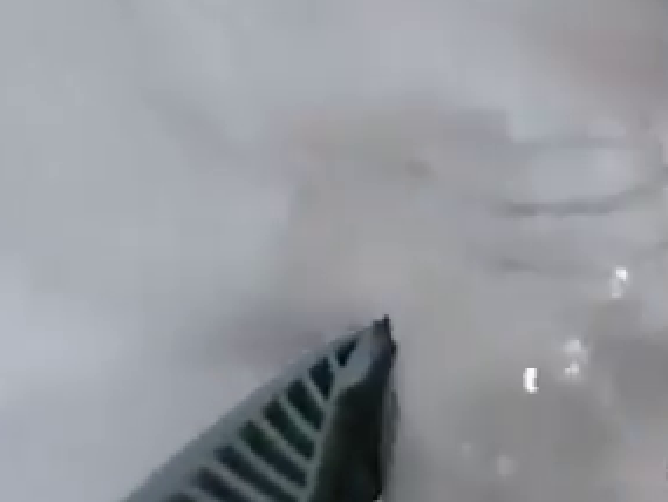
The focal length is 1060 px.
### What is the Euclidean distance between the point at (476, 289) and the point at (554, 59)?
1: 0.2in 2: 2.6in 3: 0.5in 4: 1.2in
4

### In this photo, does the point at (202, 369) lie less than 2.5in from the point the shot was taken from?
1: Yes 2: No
2

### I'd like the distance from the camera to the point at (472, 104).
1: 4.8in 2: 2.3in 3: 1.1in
1

